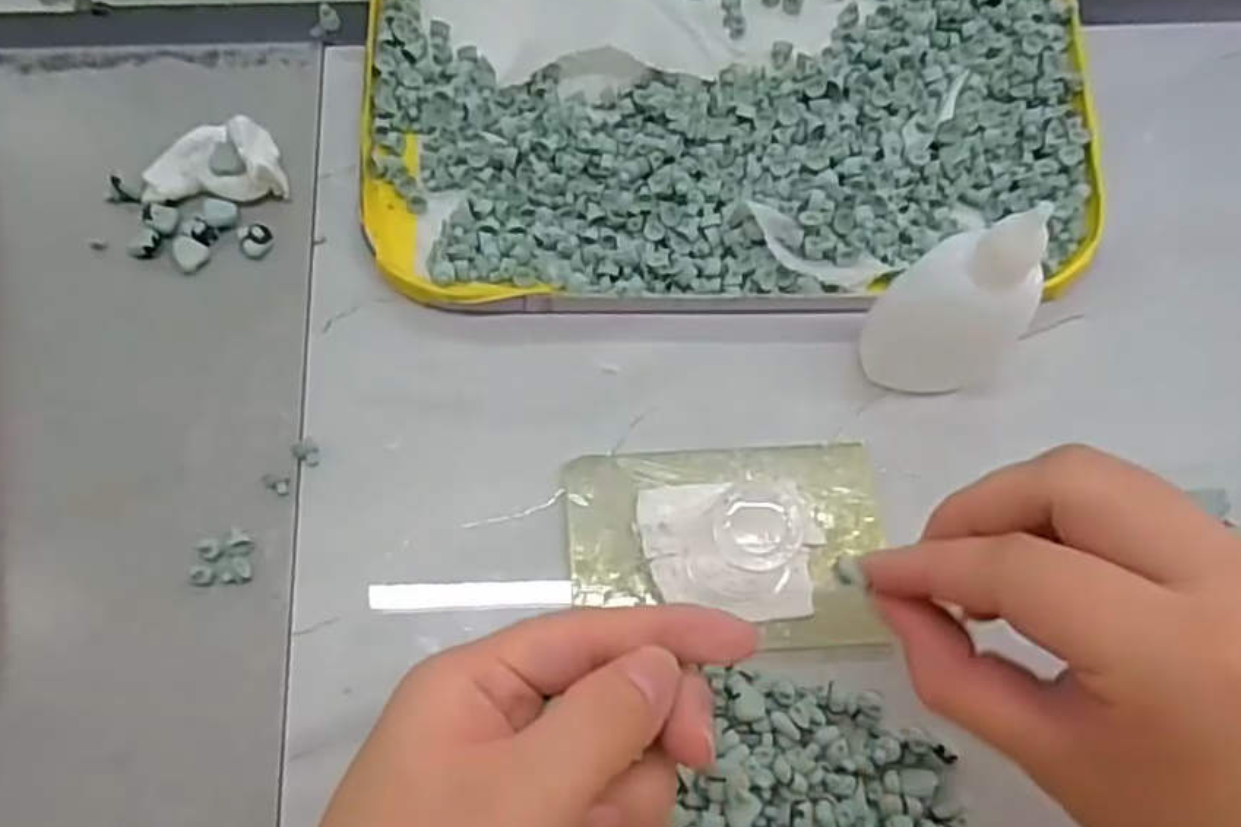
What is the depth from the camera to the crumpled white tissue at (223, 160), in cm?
32.1
